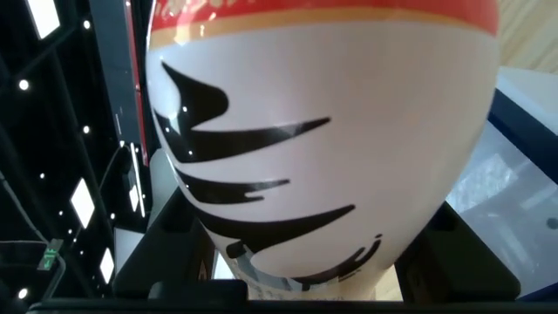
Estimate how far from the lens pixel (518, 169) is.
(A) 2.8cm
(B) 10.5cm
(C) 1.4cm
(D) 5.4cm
B
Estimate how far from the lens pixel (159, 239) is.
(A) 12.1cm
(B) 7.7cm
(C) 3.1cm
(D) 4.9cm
B
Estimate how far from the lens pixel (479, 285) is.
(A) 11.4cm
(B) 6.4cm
B
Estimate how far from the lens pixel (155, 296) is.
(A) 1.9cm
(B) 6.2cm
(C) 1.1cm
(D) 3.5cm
B
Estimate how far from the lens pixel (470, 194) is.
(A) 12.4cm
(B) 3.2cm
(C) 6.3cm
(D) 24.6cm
A
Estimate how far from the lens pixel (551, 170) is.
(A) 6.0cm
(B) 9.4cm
B
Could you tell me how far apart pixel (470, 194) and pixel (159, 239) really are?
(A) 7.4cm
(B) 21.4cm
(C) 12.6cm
C
